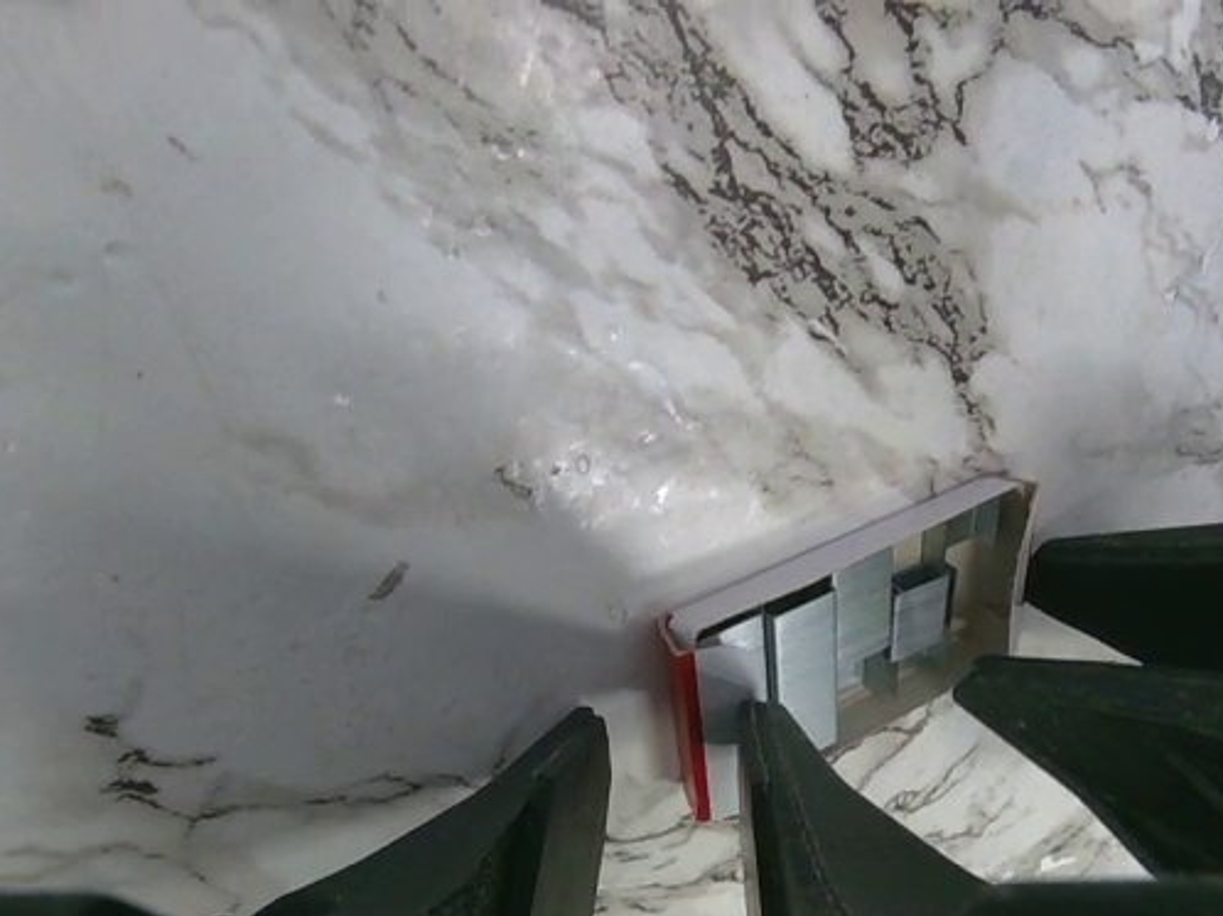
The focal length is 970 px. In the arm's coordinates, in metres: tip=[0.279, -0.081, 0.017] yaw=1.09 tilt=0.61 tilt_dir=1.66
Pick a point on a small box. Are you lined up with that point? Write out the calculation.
Small box: at (868, 624)
Spot straight below the gripper: (658, 709)
Gap right in the picture ≈ 0.038 m
Gap up in the picture ≈ 0.004 m
Picture right, in the arm's axes = (cos(yaw), sin(yaw)) = (cos(1.09), sin(1.09)) = (0.462, 0.887)
Picture up, in the arm's axes = (-sin(yaw), cos(yaw)) = (-0.887, 0.462)
Move = gap right * picture right + gap up * picture up = 0.038 * (0.462, 0.887) + 0.004 * (-0.887, 0.462) = (0.014, 0.036) m
Target = tip + move = (0.279, -0.081) + (0.014, 0.036) = (0.293, -0.045) m
Distance to move = sqrt(0.014^2 + 0.036^2) = 0.039 m
Lined up (within 0.02 m)? 0.039 >= 0.02, so no
